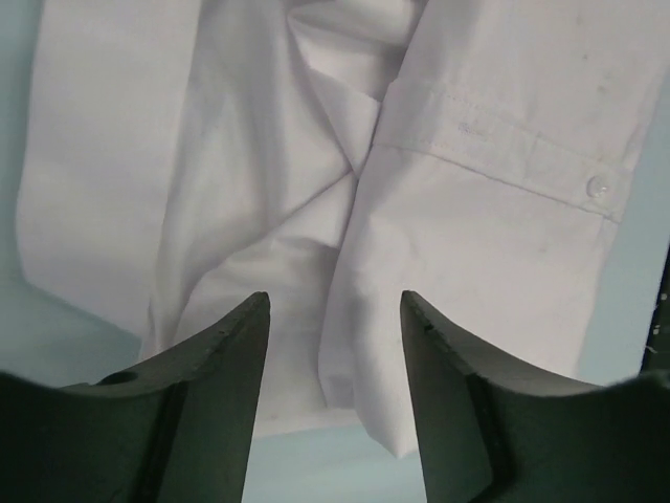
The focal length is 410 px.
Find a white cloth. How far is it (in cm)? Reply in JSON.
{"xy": [201, 135], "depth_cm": 15.1}
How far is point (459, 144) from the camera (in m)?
0.175
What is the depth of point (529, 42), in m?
0.183
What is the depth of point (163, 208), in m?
0.150
